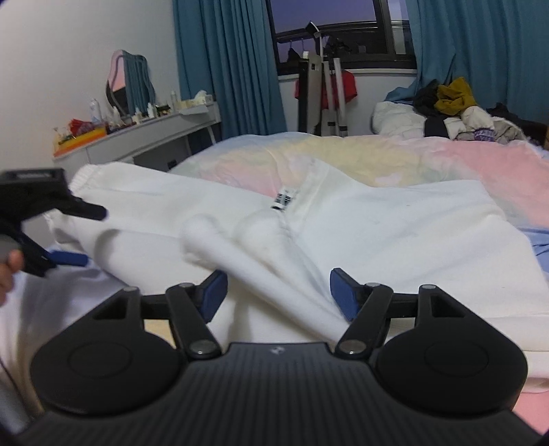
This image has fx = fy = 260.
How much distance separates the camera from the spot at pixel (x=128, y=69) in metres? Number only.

1.51

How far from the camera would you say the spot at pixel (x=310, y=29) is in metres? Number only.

1.18

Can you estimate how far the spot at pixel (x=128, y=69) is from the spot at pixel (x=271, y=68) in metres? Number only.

1.14

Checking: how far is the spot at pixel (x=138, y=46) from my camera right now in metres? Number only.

1.54

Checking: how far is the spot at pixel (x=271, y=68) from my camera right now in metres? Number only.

1.70

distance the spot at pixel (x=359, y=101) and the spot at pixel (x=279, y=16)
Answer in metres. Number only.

1.04

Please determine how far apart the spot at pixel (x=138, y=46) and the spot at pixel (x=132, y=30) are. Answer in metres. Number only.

0.17

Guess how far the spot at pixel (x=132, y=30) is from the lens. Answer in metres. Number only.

1.43

